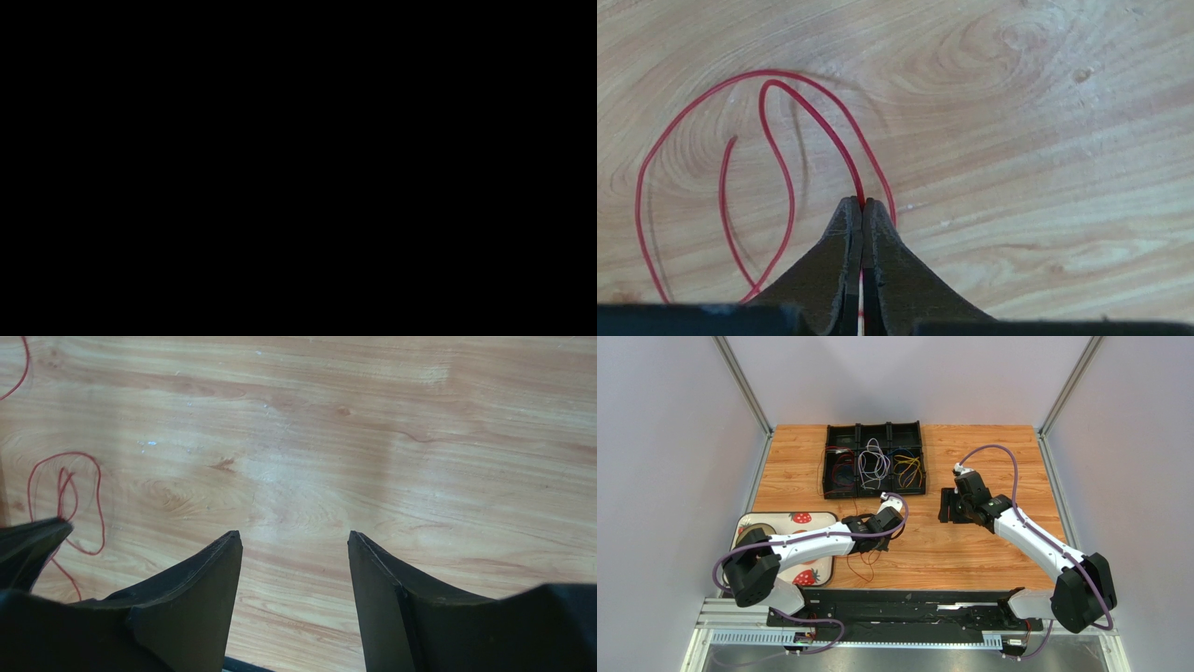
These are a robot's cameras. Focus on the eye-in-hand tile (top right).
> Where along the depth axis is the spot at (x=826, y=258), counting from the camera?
around 0.10 m
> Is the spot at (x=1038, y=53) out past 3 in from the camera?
yes
